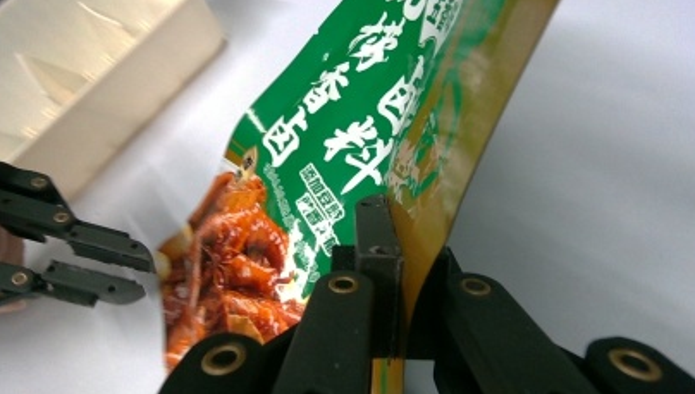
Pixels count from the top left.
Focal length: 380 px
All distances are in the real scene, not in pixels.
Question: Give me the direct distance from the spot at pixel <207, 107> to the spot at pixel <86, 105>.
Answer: 8.0 cm.

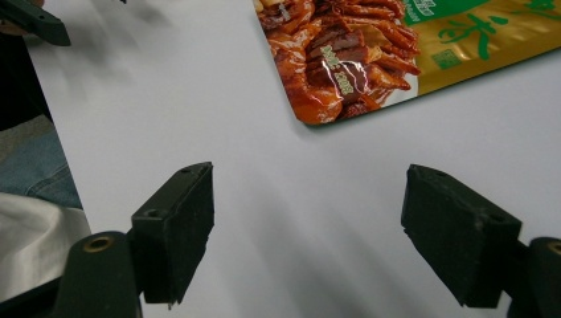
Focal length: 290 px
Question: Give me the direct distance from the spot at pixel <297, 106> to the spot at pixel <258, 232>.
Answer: 8.0 cm.

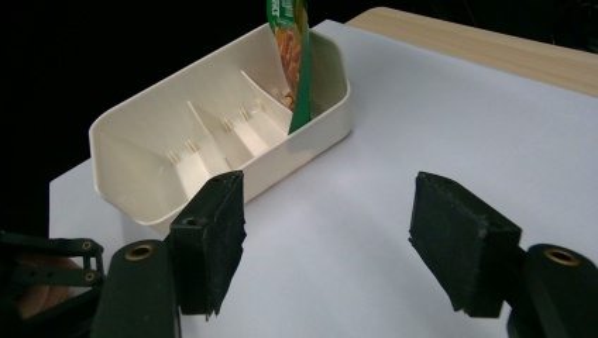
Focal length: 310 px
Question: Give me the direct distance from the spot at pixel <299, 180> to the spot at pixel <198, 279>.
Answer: 23.0 cm.

